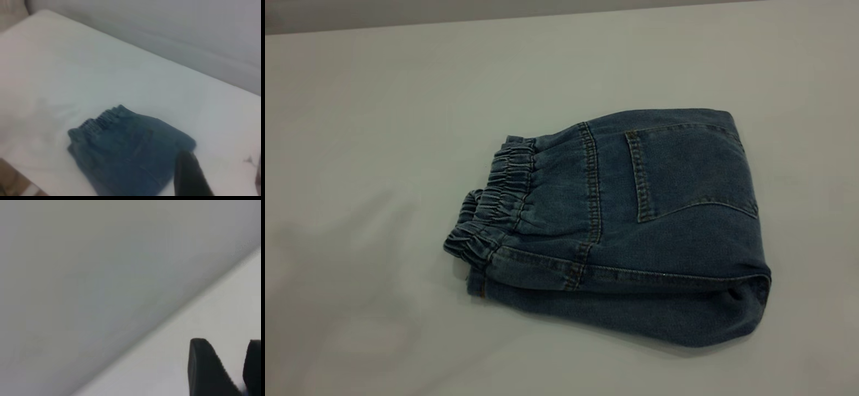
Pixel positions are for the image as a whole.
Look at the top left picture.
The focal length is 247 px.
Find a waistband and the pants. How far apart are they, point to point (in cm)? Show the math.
Waistband: pixel (98, 122), depth: about 65.3 cm
Pants: pixel (130, 151), depth: about 61.5 cm
Offset across the image: about 10.9 cm
Depth offset = 65.3 - 61.5 = 3.8 cm
Straight-line distance = sqrt(offset across the image^2 + depth offset^2) = sqrt(10.9^2 + 3.8^2) = 11.5 cm
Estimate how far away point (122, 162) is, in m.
0.582
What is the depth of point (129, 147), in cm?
62.2
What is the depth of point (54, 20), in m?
1.006
